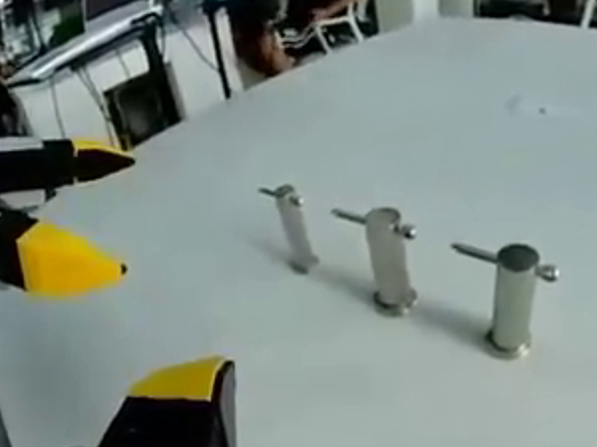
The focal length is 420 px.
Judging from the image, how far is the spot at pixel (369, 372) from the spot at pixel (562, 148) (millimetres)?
295 millimetres
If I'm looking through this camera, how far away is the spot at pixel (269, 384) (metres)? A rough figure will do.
0.22 metres
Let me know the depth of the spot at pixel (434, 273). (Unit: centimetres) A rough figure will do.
26 centimetres
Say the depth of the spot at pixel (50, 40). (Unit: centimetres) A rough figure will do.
280 centimetres
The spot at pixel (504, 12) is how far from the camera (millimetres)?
3580 millimetres
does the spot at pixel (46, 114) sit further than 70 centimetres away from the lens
yes
